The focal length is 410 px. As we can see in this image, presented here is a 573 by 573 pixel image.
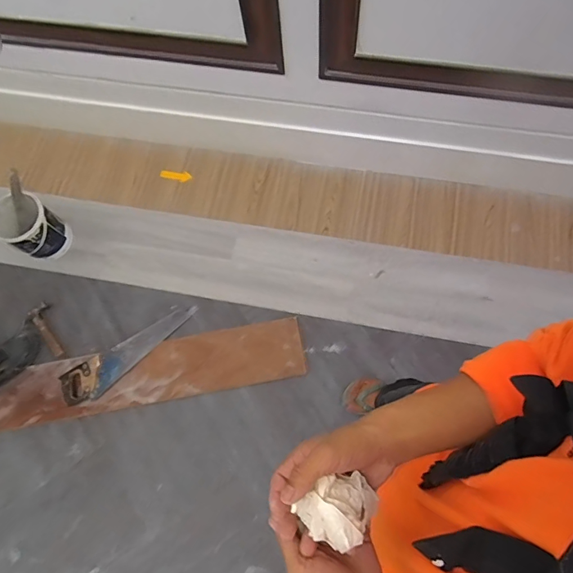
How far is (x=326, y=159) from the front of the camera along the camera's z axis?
1.533 metres

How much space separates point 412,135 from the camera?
1.319 meters

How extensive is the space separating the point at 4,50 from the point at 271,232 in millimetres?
1004

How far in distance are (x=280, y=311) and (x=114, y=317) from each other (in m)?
0.578

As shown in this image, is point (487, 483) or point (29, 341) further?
point (29, 341)

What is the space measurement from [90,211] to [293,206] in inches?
29.59

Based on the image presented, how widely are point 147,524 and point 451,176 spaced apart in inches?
59.29

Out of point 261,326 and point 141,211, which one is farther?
point 141,211

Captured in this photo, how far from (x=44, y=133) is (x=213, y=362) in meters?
1.198

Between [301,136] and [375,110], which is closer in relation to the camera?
[375,110]

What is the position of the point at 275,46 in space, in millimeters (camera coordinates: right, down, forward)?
(-28, -643, 1142)

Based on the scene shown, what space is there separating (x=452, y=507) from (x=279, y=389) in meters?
0.993

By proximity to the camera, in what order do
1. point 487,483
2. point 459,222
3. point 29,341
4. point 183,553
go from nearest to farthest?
point 487,483
point 183,553
point 29,341
point 459,222

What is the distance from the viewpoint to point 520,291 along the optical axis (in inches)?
52.66

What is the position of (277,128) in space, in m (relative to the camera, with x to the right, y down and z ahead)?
(-0.028, -0.539, 1.440)

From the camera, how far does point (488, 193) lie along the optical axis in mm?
1452

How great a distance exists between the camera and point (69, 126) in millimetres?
1660

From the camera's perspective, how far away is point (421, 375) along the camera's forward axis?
1.303 m

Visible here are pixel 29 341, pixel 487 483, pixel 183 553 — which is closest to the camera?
pixel 487 483

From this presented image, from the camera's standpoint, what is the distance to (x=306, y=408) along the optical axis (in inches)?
51.79

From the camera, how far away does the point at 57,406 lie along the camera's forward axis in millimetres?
1343

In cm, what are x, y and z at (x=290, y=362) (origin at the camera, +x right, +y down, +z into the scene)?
(1.6, 26.6, 141.2)

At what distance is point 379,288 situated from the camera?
142.0 cm
